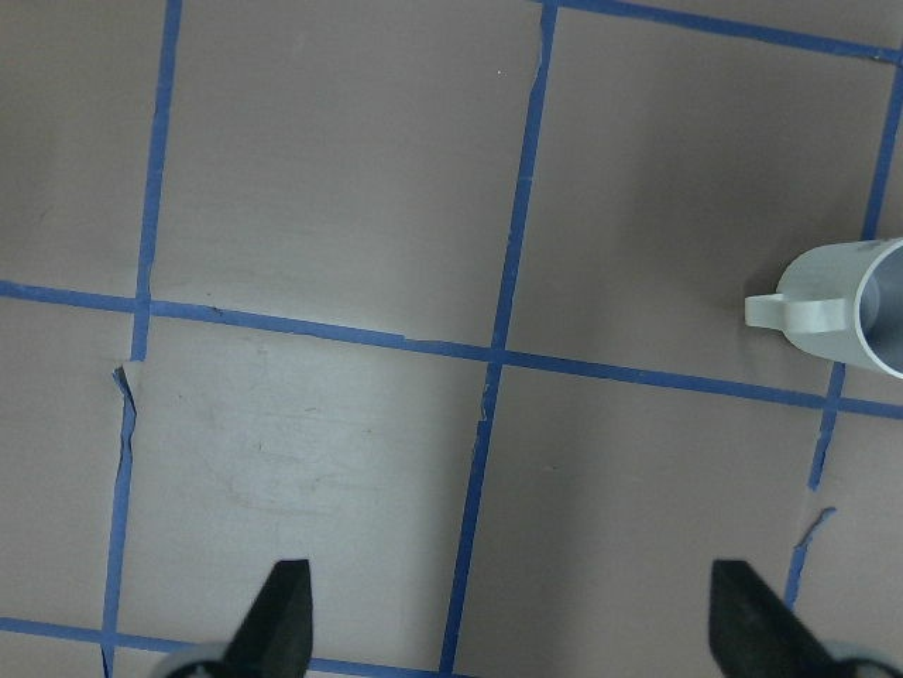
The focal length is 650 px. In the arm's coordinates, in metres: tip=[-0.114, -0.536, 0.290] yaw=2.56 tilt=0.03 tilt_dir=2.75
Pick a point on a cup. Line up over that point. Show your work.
Cup: pixel (848, 304)
Spot straight below the gripper: (459, 382)
Offset right in the image ≈ 0.213 m
Offset up in the image ≈ 0.055 m
Image right, in the arm's axes = (cos(yaw), sin(yaw)) = (cos(2.56), sin(2.56)) = (-0.836, 0.549)
Image up, in the arm's axes = (-sin(yaw), cos(yaw)) = (-0.549, -0.836)
Move = offset right × image right + offset up × image up = 0.213 × (-0.836, 0.549) + 0.055 × (-0.549, -0.836) = (-0.208, 0.071) m
Goal = tip + move = (-0.114, -0.536) + (-0.208, 0.071) = (-0.322, -0.465) m
Length of the move = √((-0.208)² + 0.071²) = 0.220 m
Lined up before the move (within 0.02 m)? 0.220 ≥ 0.02, so no
